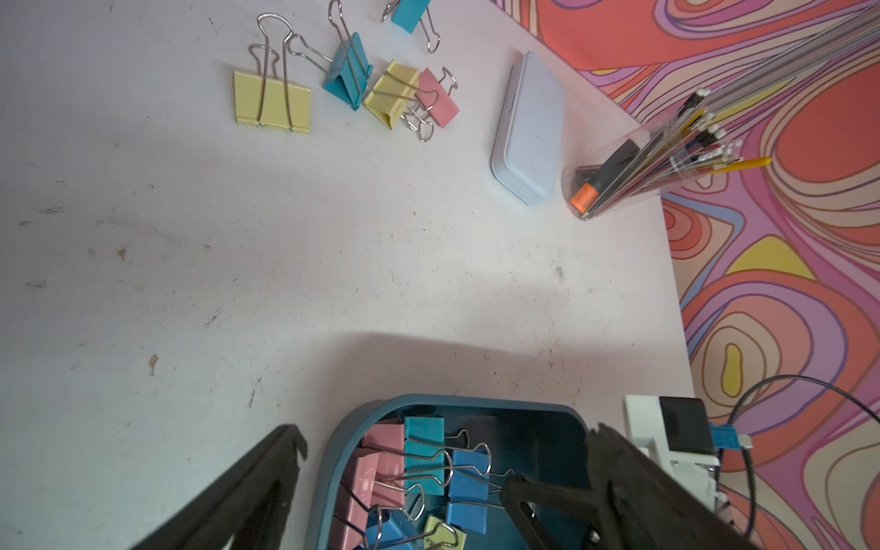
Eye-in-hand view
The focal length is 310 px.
- Does the yellow clip at [386, 101] have a width larger than 0.02m?
- yes
- What's the overall length of the yellow clip at [386, 101]?
- 0.055m
- What distance is the yellow clip at [386, 101] from the camera at?
- 0.283m
